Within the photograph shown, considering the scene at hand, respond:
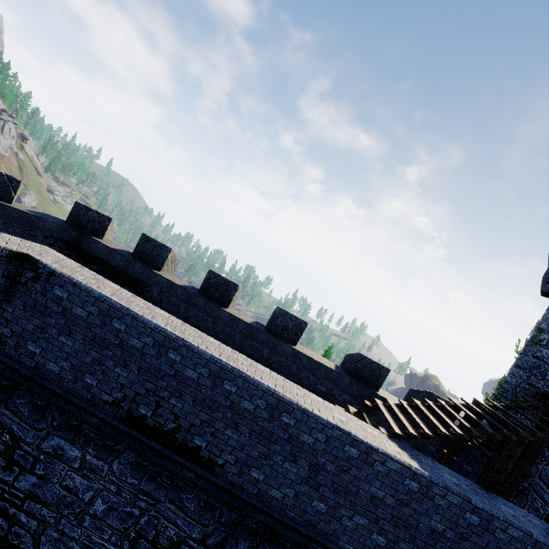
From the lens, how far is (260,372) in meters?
6.75

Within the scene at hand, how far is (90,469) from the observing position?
710 cm

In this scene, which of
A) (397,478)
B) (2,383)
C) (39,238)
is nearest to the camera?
(397,478)

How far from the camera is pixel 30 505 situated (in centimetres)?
722

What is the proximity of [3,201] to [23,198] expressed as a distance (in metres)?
97.3

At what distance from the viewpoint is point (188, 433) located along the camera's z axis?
252 inches

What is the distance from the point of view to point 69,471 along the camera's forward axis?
713 cm

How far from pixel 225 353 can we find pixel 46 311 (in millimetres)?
4311

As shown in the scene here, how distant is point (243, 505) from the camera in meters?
6.50

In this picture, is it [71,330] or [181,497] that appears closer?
[71,330]

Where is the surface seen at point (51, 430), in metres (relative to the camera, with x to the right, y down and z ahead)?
(-5.79, 4.03, 7.11)

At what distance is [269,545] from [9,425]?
737 centimetres

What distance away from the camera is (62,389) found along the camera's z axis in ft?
21.4

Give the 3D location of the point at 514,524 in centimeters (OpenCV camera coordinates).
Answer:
(533, 556, 611)

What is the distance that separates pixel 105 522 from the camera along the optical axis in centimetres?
713

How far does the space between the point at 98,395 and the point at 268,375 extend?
4.06m

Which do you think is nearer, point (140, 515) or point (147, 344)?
point (147, 344)

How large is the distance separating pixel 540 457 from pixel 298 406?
10094 millimetres

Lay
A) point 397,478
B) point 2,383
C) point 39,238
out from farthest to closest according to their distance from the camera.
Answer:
point 39,238 > point 2,383 > point 397,478

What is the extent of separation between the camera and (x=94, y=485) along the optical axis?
711 centimetres

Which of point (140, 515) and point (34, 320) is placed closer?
point (34, 320)

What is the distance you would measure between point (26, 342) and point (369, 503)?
8.85 meters

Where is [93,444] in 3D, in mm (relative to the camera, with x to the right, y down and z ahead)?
(-4673, 4386, 7070)
